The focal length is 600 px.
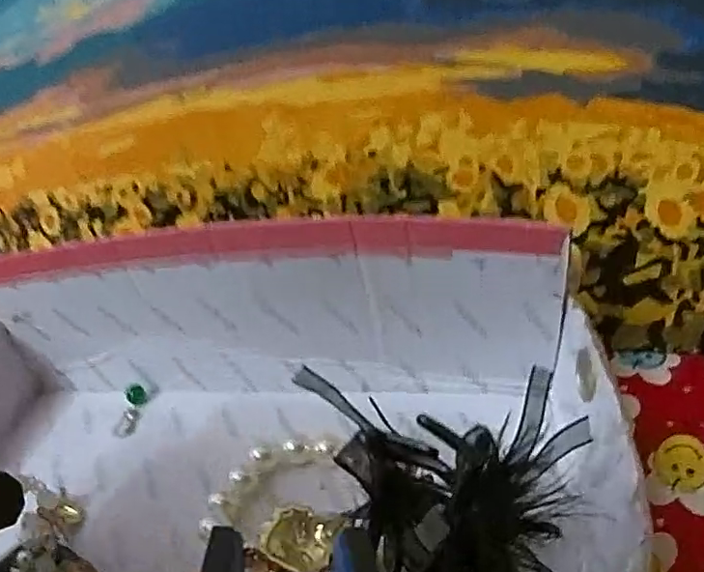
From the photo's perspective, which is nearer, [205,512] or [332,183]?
[205,512]

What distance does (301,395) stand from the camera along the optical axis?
0.885 ft

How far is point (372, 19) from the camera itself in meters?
0.233

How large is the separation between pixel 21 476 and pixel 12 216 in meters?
0.155

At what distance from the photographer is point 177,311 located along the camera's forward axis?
0.255 metres

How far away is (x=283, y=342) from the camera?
10.09 inches

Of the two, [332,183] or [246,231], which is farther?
[332,183]

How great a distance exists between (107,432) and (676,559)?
0.258 m

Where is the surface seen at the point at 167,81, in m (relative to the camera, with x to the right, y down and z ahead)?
(-0.083, -0.099, 0.260)

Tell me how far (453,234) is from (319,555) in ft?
0.396

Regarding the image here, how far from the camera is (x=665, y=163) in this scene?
0.764ft

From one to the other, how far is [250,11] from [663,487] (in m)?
0.259

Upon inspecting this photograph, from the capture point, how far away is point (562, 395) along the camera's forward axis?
22.8 centimetres

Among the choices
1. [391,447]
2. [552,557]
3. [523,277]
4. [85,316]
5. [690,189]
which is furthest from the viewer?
[85,316]

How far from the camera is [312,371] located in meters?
0.264

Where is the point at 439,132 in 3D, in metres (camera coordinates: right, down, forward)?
(0.038, -0.067, 0.250)

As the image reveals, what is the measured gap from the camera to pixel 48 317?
0.879 feet

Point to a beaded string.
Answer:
(239,480)
